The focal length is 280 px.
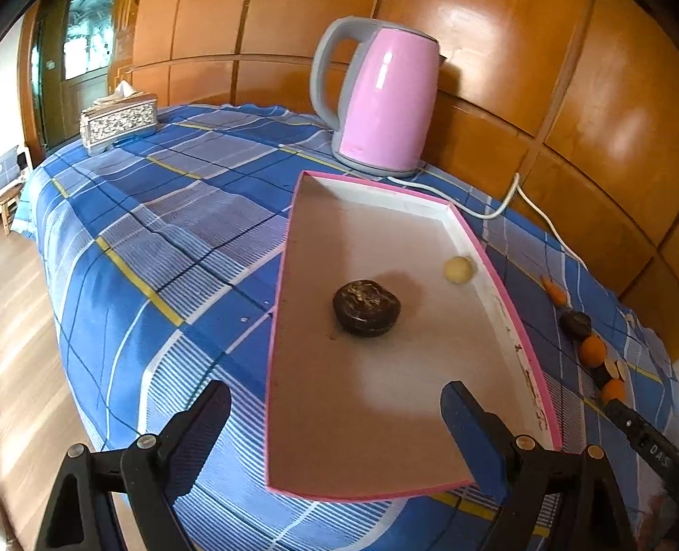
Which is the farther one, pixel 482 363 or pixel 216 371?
pixel 482 363

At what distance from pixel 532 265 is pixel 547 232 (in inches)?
6.80

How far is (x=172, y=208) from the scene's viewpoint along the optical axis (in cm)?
25.8

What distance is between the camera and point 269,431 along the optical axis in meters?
0.11

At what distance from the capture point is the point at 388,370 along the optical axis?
0.17m

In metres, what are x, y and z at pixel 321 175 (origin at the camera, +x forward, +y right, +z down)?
(0.301, -0.019, -0.112)

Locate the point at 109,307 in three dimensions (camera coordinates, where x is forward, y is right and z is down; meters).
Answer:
(0.167, -0.182, 0.020)

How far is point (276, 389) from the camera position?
0.15m

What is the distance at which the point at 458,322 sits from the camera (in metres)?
0.22

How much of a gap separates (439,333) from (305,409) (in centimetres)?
11.8

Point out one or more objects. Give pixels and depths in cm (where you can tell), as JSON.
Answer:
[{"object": "dark wrinkled fruit", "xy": [366, 307], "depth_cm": 17.7}, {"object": "pink electric kettle", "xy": [383, 99], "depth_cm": 33.0}, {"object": "small pale round fruit", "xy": [459, 270], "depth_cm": 24.2}, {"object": "tissue box", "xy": [118, 119]}, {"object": "pink-rimmed tray", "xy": [493, 280], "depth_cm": 23.2}]

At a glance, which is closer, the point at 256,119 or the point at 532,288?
the point at 532,288

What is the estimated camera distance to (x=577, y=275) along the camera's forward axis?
0.37m

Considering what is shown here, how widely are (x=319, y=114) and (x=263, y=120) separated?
0.26 meters

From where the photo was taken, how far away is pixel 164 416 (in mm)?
137

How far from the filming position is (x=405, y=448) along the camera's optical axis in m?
0.14

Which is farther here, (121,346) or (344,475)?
(121,346)

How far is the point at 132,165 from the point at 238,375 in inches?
16.09
